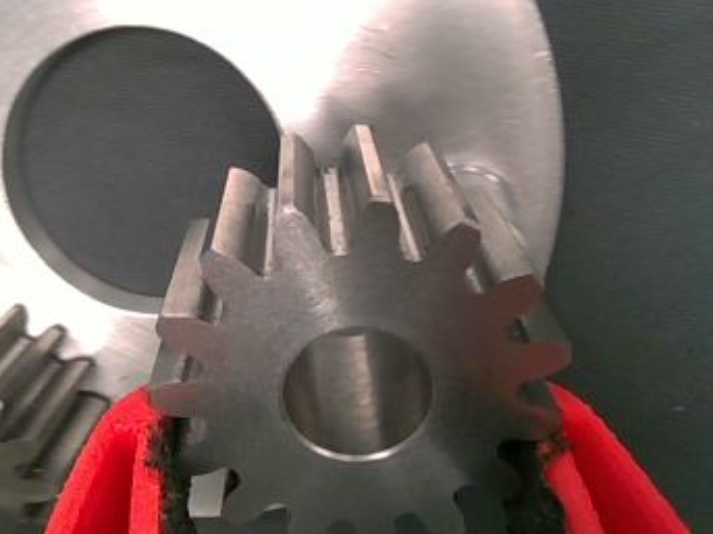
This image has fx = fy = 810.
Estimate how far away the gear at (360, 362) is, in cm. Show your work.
Physical size ≈ 3.9 cm
Edges: (213, 224), (490, 484)
Size in the image = √((490 − 213)² + (484 − 224)²) = 380 px
Distance = focal length × physical size ÷ size in the image = 810 × 3.9 ÷ 380 = 8.3 cm
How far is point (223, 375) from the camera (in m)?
0.08
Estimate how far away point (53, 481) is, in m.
0.12
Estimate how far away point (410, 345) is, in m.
0.08
